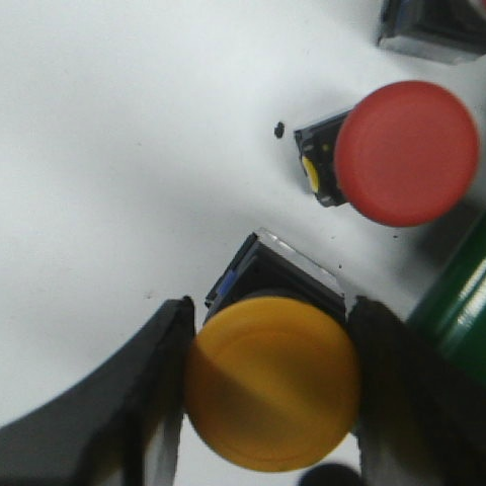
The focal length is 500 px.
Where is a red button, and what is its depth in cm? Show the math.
Position in the image: (407, 142)
Endpoints: (354, 205), (459, 101)
Apparent span = √((459 − 354)² + (205 − 101)²) = 148 px
Physical span ≈ 3.7 cm
Distance = focal length × physical span / apparent span = 500 × 3.7 / 148 = 12.5 cm
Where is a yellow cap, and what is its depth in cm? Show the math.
Position in the image: (272, 365)
Endpoints: (185, 384), (359, 384)
Apparent span = 359 − 185 = 174 px
Physical span ≈ 3.8 cm
Distance = focal length × physical span / apparent span = 500 × 3.8 / 174 = 10.9 cm
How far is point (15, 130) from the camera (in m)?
0.19
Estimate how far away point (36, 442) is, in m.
0.06
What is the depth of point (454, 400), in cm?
7.7
